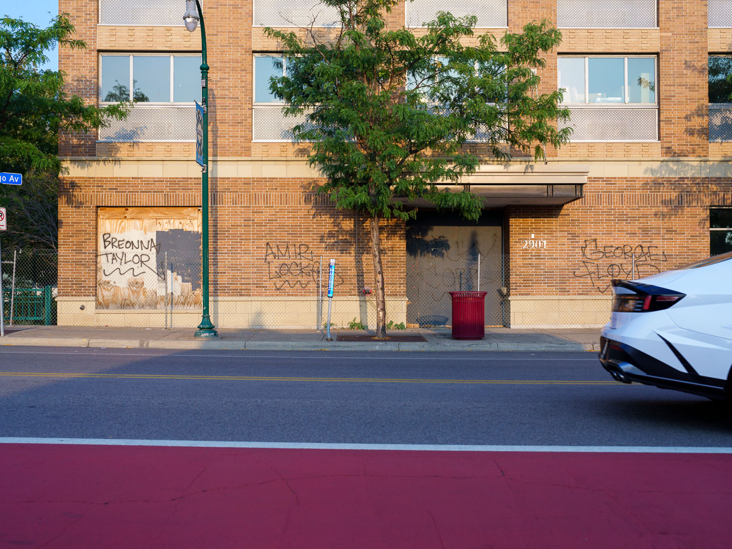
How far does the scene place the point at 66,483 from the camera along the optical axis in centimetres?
436

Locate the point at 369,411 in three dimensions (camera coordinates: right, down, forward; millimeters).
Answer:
(33, 1390, 6766)

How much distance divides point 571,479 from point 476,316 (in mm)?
10357

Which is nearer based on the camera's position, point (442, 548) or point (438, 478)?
point (442, 548)

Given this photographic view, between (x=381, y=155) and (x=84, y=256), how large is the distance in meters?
8.68

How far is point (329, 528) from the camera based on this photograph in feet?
11.9

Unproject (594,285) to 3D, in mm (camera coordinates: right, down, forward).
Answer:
(6039, 281, 17642)

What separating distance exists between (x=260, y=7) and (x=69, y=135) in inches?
238

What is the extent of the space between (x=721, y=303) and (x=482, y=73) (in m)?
10.3

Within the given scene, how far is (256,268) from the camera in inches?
685

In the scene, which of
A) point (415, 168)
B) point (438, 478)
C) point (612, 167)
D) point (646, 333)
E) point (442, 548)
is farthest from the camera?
point (612, 167)

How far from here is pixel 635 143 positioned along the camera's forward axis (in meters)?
17.4

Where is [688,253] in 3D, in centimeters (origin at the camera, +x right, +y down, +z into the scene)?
(854, -54, 1764)

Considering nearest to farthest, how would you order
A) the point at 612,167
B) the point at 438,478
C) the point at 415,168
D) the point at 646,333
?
1. the point at 438,478
2. the point at 646,333
3. the point at 415,168
4. the point at 612,167

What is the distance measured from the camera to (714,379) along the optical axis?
5461 mm

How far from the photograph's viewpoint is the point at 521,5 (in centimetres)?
1752

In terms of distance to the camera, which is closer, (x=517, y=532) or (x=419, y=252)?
(x=517, y=532)

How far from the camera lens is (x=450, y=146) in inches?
555

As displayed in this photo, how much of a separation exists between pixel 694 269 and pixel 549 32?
996cm

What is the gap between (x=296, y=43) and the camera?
14.5 metres

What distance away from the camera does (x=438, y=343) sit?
14.0 meters

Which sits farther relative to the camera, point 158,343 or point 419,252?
point 419,252

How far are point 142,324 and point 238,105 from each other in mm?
6261
